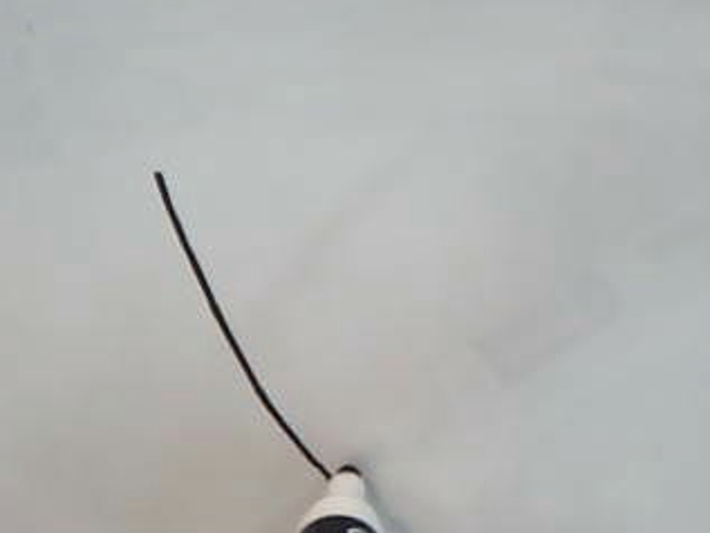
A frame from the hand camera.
How far into the scene is the surface at (225, 193), counting from the camera? Use metres. A rough figure will do. Answer: about 0.17 m
I need to know: is the surface at (684, 399) over 0.2 m from the camera? Answer yes or no. Answer: no
Depth estimate for the surface at (350, 171), please. Use metres. A rough figure will do. Answer: about 0.15 m
What's the camera's distance to the surface at (590, 312)? Use metres. A rough figure will do. Answer: about 0.14 m
